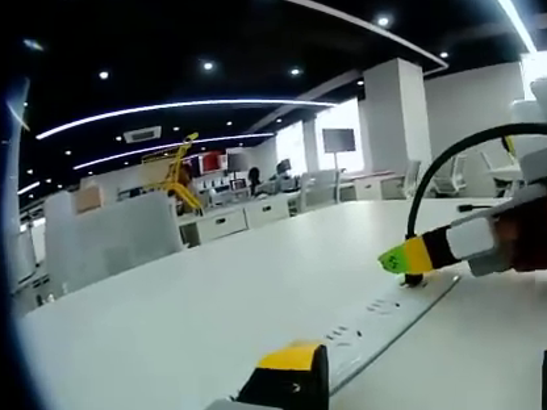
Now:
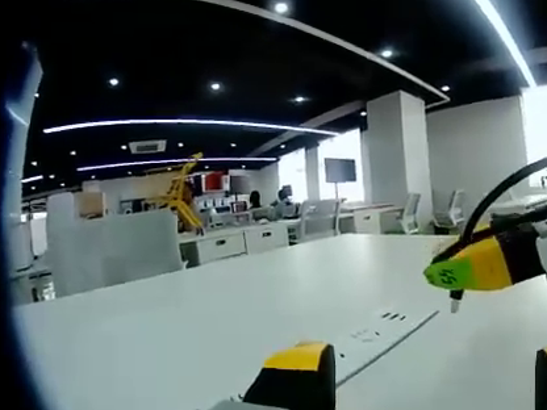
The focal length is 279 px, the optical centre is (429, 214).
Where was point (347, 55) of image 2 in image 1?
[342, 25]
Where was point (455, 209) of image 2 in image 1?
[457, 175]
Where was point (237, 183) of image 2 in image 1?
[235, 161]
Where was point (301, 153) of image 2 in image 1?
[299, 126]
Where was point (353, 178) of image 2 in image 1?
[352, 147]
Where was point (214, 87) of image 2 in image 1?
[207, 67]
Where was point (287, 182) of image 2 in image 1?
[285, 155]
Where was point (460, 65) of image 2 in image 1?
[459, 31]
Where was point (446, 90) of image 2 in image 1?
[444, 56]
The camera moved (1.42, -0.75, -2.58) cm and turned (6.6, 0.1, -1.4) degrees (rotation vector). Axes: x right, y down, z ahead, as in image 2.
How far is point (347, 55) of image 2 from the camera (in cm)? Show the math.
In image 1: (342, 25)
Lens distortion: too large to triangulate
Depth ≈ 296.0 cm
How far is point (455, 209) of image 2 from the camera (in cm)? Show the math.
In image 1: (457, 175)
Lens distortion: small
With the camera's turn undone = (457, 175) rotated by (-6.6, -0.1, 1.4) degrees = (457, 208)
Disparity in x = 457 − 455 = 2 px, too small to triangulate
Depth ≈ 418.0 cm
